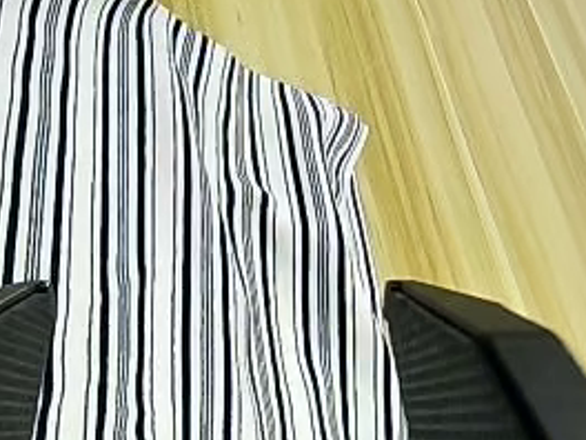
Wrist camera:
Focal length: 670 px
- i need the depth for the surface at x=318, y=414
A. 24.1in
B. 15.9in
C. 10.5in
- C
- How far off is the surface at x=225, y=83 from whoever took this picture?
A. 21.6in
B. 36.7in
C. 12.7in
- C
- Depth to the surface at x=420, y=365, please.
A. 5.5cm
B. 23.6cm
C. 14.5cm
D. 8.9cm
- D
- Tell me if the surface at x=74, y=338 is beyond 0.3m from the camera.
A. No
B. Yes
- A
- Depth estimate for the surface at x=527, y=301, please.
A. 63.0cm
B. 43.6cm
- B
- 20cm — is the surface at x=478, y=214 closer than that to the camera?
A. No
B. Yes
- A
